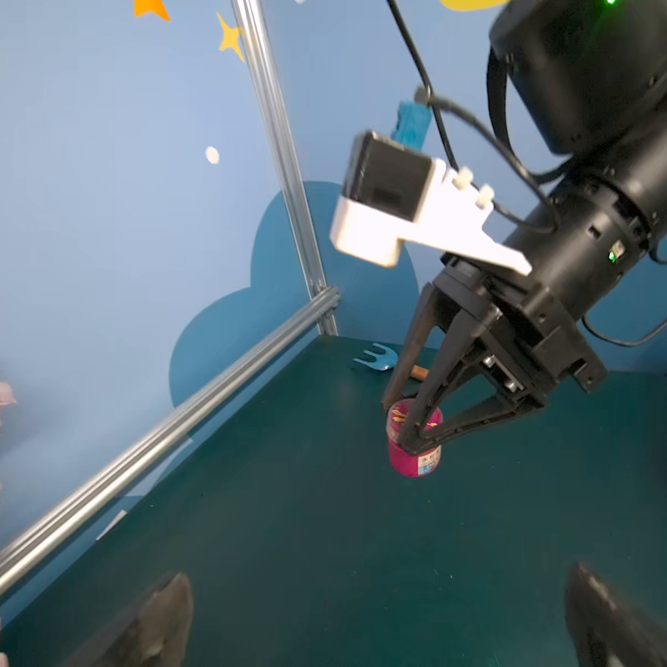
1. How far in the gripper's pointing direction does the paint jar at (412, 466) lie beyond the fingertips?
About 4.0in along the axis.
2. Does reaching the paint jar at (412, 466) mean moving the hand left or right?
Confirmed: right.
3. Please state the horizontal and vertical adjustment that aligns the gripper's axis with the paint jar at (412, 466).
Shift 0.9in to the right and 2.3in down.
